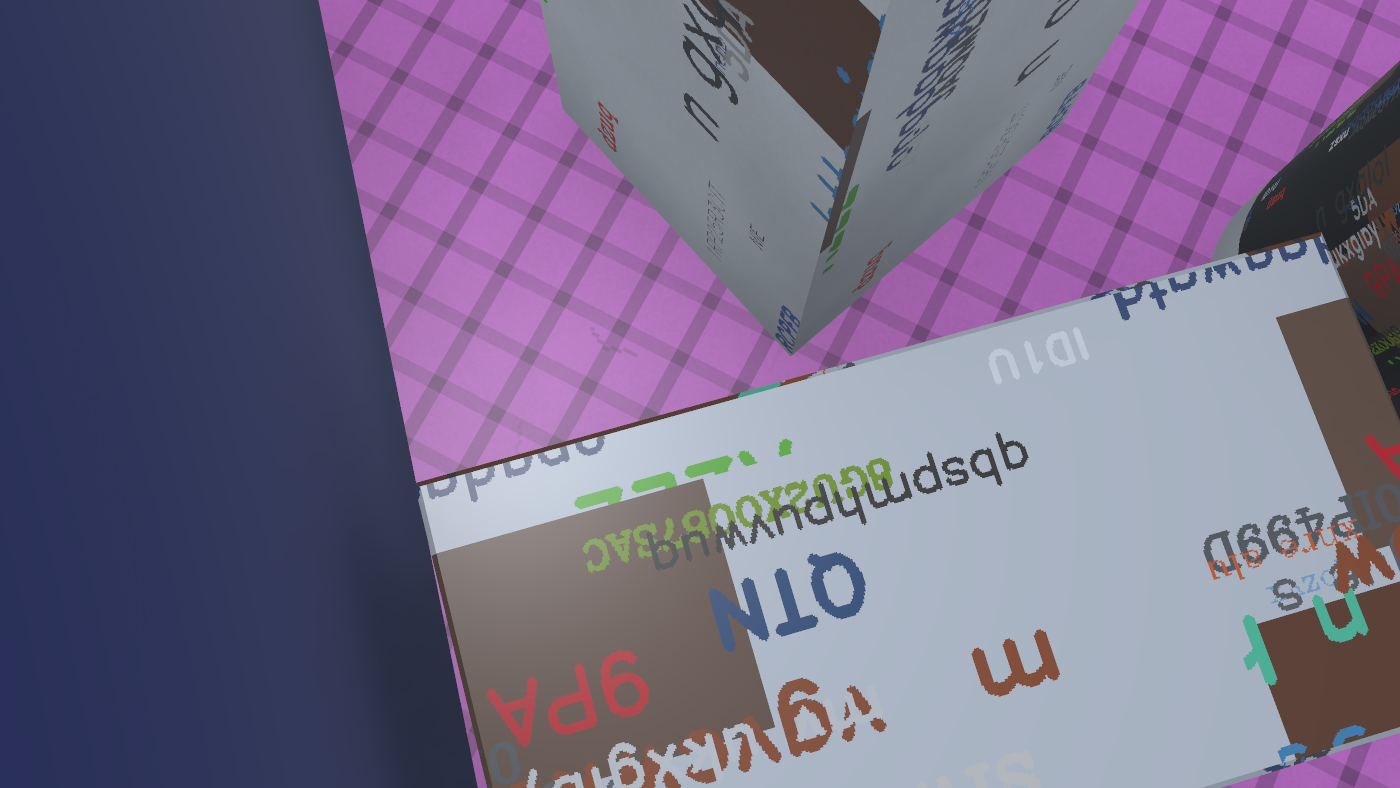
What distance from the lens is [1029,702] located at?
17.2 cm

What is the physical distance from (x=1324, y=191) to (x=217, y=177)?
165 mm

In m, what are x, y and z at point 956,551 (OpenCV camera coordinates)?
(0.034, 0.021, 0.177)

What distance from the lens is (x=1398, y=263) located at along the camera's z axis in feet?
0.648

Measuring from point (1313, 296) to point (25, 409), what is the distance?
0.529 ft

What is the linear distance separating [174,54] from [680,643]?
9.4 cm

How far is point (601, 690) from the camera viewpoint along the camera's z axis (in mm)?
172

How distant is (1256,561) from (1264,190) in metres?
0.097

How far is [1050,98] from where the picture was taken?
236 mm

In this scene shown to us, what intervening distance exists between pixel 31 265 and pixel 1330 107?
0.250 m

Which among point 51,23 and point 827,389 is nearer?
point 51,23

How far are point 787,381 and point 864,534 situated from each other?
0.076ft

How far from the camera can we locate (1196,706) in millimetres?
173

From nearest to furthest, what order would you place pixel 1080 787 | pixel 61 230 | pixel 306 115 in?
1. pixel 61 230
2. pixel 1080 787
3. pixel 306 115

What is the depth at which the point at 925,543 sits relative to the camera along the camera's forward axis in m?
0.177

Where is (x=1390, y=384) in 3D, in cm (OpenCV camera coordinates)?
(11.5, -0.2, 22.3)

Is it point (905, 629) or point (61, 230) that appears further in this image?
point (905, 629)

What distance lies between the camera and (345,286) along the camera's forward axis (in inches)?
8.96

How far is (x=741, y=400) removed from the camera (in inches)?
7.14

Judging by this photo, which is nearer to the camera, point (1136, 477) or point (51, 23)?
point (51, 23)

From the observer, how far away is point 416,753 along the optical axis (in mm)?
194

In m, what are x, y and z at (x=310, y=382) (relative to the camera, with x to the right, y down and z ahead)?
(-0.053, -0.002, 0.184)

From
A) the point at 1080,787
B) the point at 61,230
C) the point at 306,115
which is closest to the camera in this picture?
the point at 61,230
